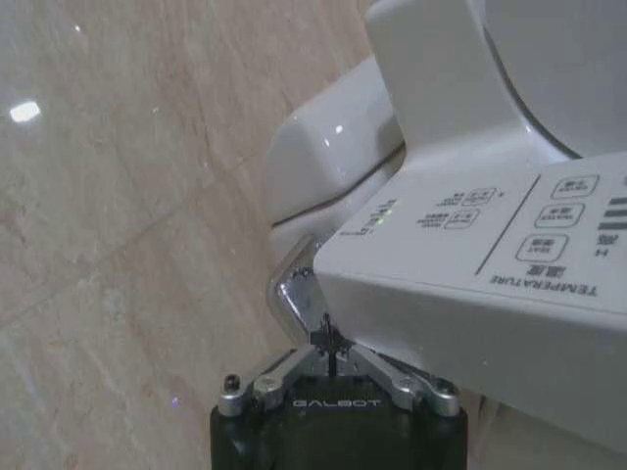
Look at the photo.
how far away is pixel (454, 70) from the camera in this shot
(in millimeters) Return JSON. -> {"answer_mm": 177}
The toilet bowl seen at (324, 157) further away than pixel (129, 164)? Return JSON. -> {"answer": false}
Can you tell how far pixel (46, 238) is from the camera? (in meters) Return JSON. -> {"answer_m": 0.265}
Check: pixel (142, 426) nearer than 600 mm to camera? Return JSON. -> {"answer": true}
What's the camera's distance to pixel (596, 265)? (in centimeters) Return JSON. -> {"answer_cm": 8.5}
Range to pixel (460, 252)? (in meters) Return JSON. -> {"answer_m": 0.120}
